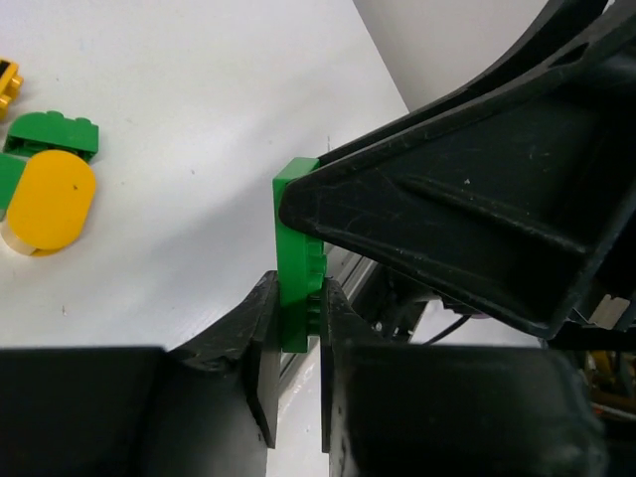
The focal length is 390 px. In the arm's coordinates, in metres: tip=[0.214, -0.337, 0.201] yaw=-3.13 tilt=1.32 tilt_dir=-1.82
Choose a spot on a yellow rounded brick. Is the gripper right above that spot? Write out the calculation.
Yellow rounded brick: pixel (50, 206)
Going straight down, the gripper lands at: (302, 285)
Gap right in the picture ≈ -0.065 m
Gap up in the picture ≈ 0.061 m
Picture right, in the arm's axes = (cos(yaw), sin(yaw)) = (cos(-3.13), sin(-3.13)) = (-1.000, -0.012)
Picture up, in the arm's axes = (-sin(yaw), cos(yaw)) = (0.012, -1.000)
Move = gap right * picture right + gap up * picture up = -0.065 * (-1.000, -0.012) + 0.061 * (0.012, -1.000) = (0.066, -0.060) m
Goal = tip + move = (0.214, -0.337) + (0.066, -0.060) = (0.280, -0.397) m
Distance to move = sqrt(0.066^2 + (-0.060)^2) = 0.089 m
Lined up (within 0.02 m)? 0.089 >= 0.02, so no
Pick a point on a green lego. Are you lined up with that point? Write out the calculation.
Green lego: pixel (299, 250)
Going straight down, the gripper lands at: (302, 285)
Gap right in the picture ≈ -0.019 m
Gap up in the picture ≈ 0.005 m
Picture right, in the arm's axes = (cos(yaw), sin(yaw)) = (cos(-3.13), sin(-3.13)) = (-1.000, -0.012)
Picture up, in the arm's axes = (-sin(yaw), cos(yaw)) = (0.012, -1.000)
Move = gap right * picture right + gap up * picture up = -0.019 * (-1.000, -0.012) + 0.005 * (0.012, -1.000) = (0.019, -0.005) m
Goal = tip + move = (0.214, -0.337) + (0.019, -0.005) = (0.233, -0.342) m
Distance to move = sqrt(0.019^2 + (-0.005)^2) = 0.01965 m
Lined up (within 0.02 m)? 0.01965 < 0.02, so yes
